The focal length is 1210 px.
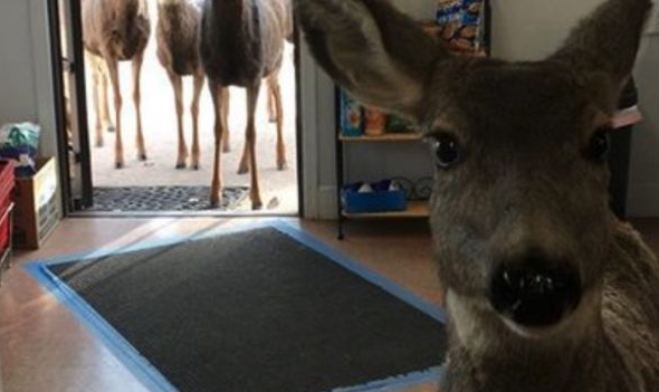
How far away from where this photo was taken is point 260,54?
203 inches

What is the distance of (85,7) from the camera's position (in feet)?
17.8

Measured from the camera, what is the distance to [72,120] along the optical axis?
506 centimetres

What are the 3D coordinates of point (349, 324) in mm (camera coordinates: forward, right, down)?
(3900, 63, 412)

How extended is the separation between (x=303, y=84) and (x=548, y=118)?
11.3 ft

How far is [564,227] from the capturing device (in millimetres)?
1306

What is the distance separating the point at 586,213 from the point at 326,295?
2.81m

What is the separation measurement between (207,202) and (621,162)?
1734 millimetres

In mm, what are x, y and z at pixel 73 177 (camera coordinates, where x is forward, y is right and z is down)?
(5074, -1076, -80)

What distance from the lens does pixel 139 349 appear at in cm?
375

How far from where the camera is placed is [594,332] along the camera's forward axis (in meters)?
1.46

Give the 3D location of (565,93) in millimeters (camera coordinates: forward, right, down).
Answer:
(1431, 278, -121)

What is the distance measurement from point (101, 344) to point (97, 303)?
34cm

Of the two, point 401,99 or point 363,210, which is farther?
point 363,210

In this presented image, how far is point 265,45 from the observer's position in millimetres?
5195

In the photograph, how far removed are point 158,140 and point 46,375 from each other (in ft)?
7.98

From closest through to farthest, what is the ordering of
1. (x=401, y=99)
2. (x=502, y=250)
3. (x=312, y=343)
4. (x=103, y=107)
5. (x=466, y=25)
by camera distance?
(x=502, y=250) < (x=401, y=99) < (x=312, y=343) < (x=466, y=25) < (x=103, y=107)

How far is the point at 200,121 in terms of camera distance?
19.2 feet

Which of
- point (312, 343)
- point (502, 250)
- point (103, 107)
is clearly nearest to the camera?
point (502, 250)

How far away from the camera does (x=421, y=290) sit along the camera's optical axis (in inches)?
164

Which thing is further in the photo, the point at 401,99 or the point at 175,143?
the point at 175,143

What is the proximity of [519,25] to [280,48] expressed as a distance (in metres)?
1.18

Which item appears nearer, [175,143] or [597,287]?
[597,287]
